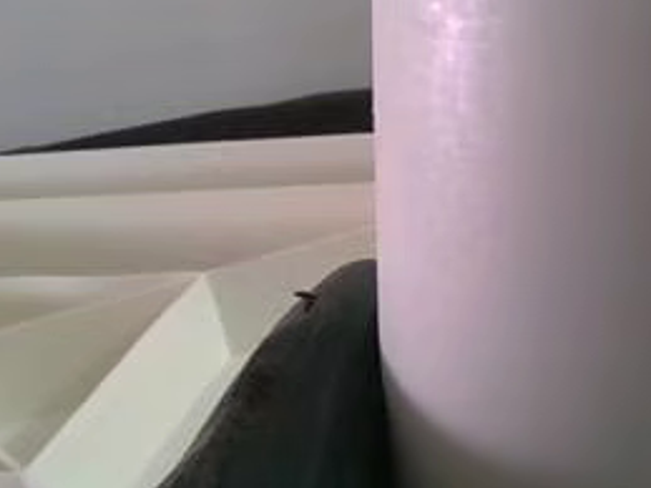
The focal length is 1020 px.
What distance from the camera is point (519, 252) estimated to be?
0.061 metres

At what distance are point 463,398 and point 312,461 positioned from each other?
0.011 metres

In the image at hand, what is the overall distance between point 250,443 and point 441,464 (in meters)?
0.013

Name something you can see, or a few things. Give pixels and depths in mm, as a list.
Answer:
- leg [632, 122]: 57 mm

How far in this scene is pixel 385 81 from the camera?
69mm

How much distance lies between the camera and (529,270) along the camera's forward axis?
6.1 cm

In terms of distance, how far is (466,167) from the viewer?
6.3 centimetres

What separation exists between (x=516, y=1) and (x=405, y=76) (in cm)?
1.0

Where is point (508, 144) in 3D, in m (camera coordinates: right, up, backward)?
(0.011, 0.006, -0.061)

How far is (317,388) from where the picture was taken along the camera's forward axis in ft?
0.226

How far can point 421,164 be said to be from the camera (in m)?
0.066

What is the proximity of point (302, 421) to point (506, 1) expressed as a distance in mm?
29

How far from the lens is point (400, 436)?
7.2cm

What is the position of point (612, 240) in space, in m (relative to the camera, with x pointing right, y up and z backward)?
(0.017, 0.000, -0.059)

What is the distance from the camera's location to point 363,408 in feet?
0.231
